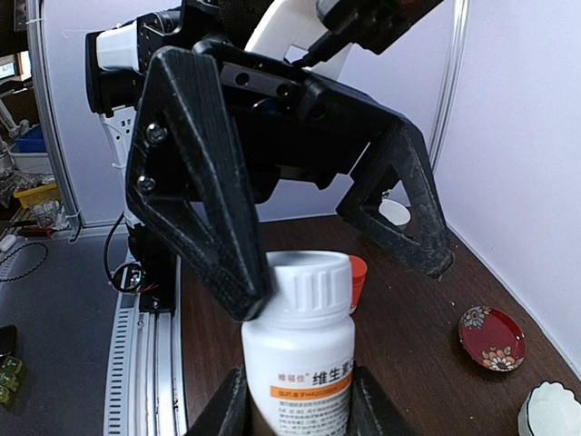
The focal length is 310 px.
1. Pick the farther one: the spot at pixel (310, 381) or the spot at pixel (329, 170). Tell me briefly.
It would be the spot at pixel (329, 170).
2. Is the distance from the camera to the spot at pixel (332, 203) smaller than the distance from the camera to the spot at pixel (159, 425)?
no
3. What's the 3D distance the spot at pixel (329, 170) to the spot at pixel (159, 425)? Tell me briefly.
Best guess: 41.6 cm.
4. How far off is the spot at pixel (538, 59) from whoever took this picture? Tell me briefly.
Depth: 46.5 cm.
5. At what distance from the camera does the spot at pixel (221, 403) appear? Tell me briefly.
It's roughly 6.9 cm from the lens.
